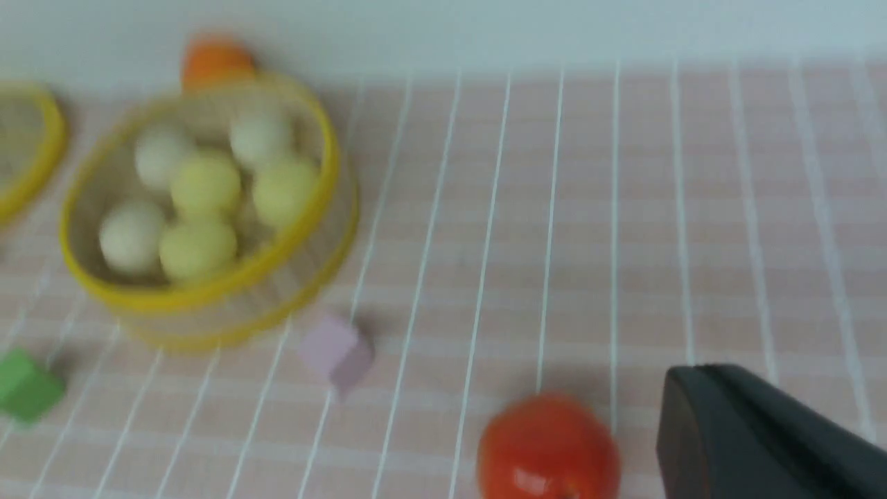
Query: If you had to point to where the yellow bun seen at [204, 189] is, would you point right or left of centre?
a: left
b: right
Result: a
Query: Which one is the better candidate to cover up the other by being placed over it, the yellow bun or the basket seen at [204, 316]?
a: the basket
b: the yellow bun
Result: a
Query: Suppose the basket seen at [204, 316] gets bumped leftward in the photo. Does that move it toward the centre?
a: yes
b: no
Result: b
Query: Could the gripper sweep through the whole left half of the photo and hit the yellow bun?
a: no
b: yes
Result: b
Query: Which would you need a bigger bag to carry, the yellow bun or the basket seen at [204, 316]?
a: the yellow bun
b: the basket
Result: b
